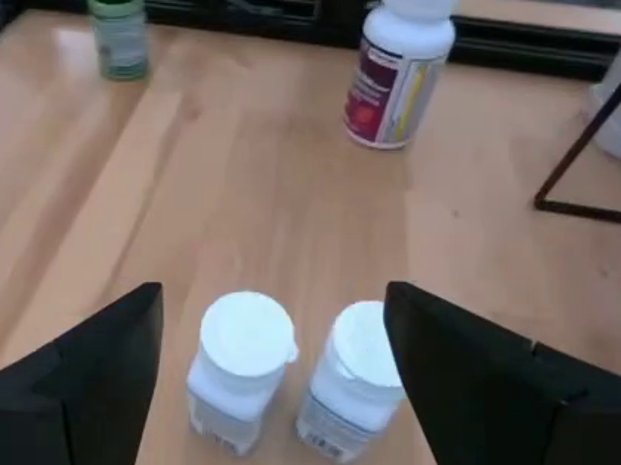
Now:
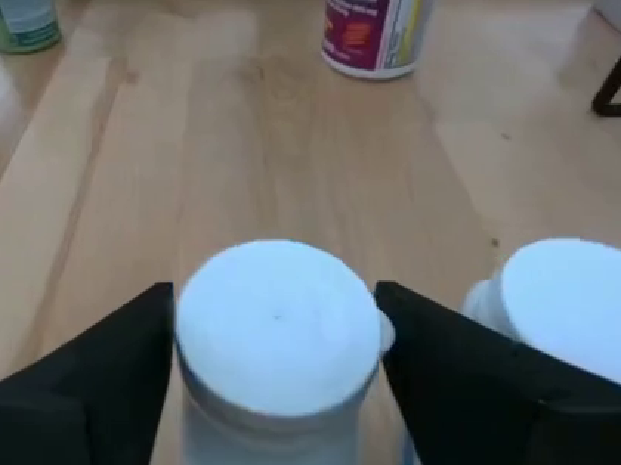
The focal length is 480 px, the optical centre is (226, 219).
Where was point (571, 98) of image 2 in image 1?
[521, 188]
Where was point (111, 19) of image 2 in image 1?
[189, 58]
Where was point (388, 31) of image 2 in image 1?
[386, 117]
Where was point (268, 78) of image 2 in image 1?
[295, 133]
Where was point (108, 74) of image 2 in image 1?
[179, 109]
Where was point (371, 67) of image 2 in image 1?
[373, 140]
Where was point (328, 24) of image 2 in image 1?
[348, 101]
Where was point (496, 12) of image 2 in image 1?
[499, 99]
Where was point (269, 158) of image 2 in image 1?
[278, 200]
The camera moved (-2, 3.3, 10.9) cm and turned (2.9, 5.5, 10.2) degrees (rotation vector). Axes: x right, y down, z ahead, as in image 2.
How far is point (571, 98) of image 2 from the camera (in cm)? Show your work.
In image 1: (521, 188)
Lens distortion: small
Corrected for the turn = (521, 188) rotated by (-2.9, -5.5, -10.2) degrees = (453, 168)
Shift in x = 453 - 571 = -118 px
Pixels from centre = 453 - 226 = 227 px
Depth = (focal length * move right - pixels from centre * move ahead) / shift = (480 * (-2) - 227 * 10.9) / (-118) = (-960 - 2474.3) / (-118) = -3434.3 / (-118) = 29.1 cm
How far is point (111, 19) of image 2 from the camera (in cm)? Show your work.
In image 1: (189, 58)
Lens distortion: small
Corrected for the turn = (189, 58) rotated by (-2.9, -5.5, -10.2) degrees = (117, 95)
Shift in y = 95 - 19 = 76 px
Pixels from centre = 95 - 219 = -124 px
Depth = (focal length * move down - pixels from centre * move ahead) / shift = (480 * 3.3 - (-124) * 10.9) / 76 = (1584 - (-1351.6)) / 76 = 2935.6 / 76 = 38.6 cm
